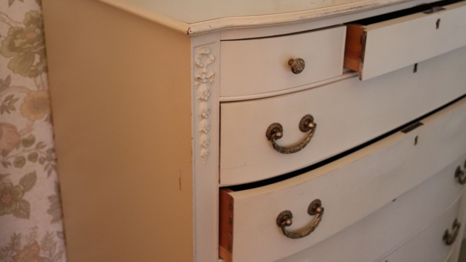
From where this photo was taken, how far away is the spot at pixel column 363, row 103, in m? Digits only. 1.977
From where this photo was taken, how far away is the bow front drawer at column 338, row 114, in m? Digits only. 1.923
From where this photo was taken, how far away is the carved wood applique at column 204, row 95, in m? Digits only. 1.689
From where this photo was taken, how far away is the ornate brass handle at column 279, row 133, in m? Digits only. 1.790
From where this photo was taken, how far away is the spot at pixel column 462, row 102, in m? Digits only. 2.346
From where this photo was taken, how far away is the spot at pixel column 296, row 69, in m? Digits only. 1.761
